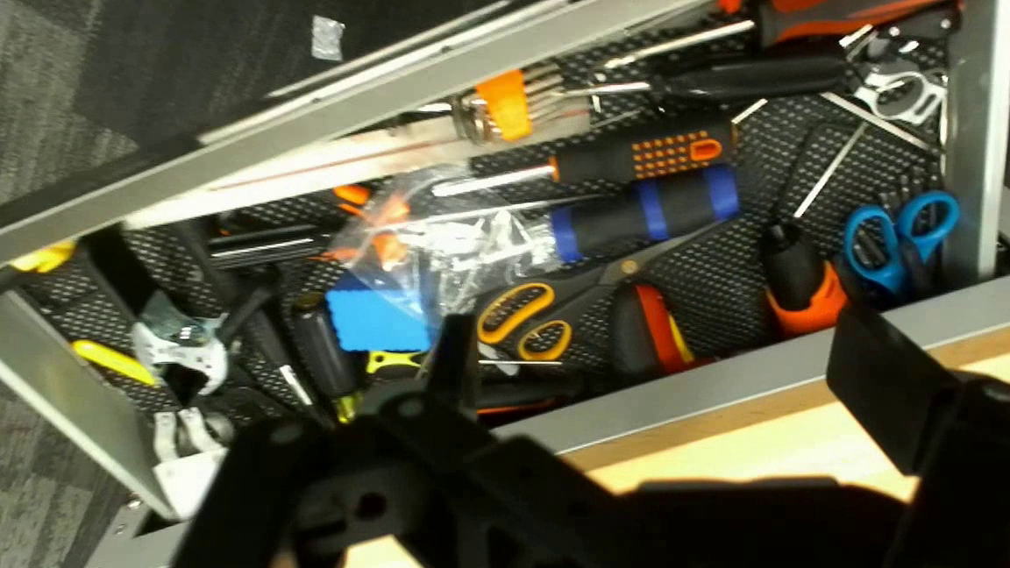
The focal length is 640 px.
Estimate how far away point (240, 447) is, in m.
0.103
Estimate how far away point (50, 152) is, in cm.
109.7
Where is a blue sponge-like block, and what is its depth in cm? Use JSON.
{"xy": [375, 325], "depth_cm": 43.0}
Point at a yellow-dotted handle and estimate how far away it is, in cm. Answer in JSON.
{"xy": [91, 351], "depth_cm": 45.1}
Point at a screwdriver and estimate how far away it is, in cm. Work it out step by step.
Location: (676, 145)
Edge pixels: (432, 194), (734, 134)
Size in pixels = sqrt((734 - 432)^2 + (194 - 134)^2) = 308 px
Real size: about 18.5 cm
Distance = focal length * real size / size in pixels = 640 * 18.5 / 308 = 38.4 cm
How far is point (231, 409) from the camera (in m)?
0.484
